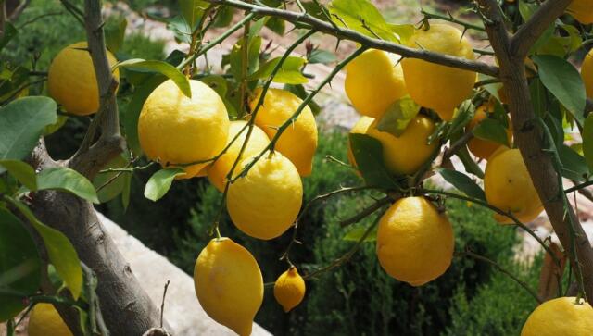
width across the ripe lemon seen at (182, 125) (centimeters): 7.3
